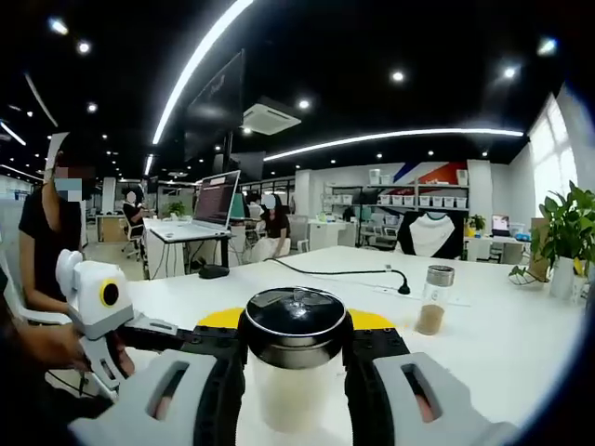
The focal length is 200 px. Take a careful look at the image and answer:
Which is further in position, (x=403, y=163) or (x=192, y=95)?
(x=403, y=163)

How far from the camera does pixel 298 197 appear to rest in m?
6.103

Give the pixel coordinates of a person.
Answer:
(51, 242)

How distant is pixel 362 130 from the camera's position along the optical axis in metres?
3.762

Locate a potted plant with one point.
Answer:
[567, 232]

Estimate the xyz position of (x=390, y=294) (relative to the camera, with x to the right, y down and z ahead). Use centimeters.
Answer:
(25.1, 18.9, 45.6)

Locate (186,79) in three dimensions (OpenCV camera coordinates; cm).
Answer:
(-133.1, -175.7, 163.8)

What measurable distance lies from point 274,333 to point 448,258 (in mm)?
1121

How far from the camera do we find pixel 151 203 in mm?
3525

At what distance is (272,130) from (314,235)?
2.155 meters

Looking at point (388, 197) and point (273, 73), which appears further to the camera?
point (388, 197)

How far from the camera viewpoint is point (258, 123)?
10.155 ft

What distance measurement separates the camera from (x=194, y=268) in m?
2.317

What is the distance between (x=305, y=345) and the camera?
7.6 cm

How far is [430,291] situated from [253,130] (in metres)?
3.809

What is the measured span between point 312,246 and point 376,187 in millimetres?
2608

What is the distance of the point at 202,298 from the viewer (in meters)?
0.393

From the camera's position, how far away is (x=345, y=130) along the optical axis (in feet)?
12.584

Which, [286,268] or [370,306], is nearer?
[370,306]
